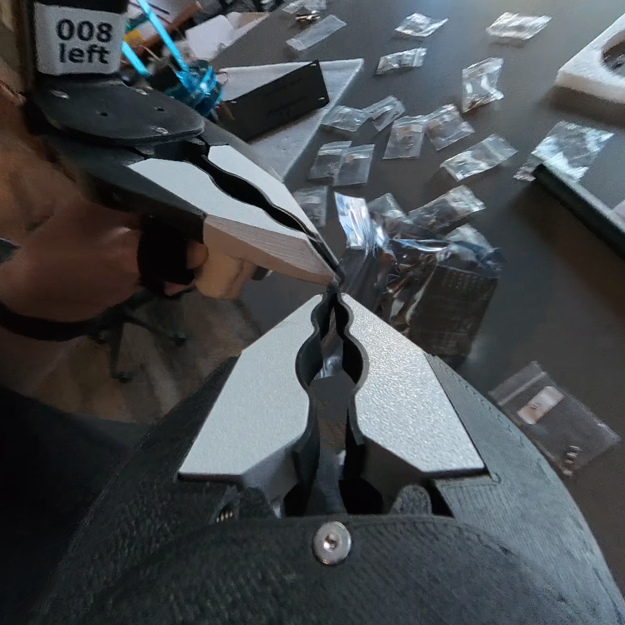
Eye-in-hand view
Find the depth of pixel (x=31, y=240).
189 mm
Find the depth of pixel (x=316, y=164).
405 mm
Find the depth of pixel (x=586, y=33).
339 mm
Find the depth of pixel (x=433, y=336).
181 mm
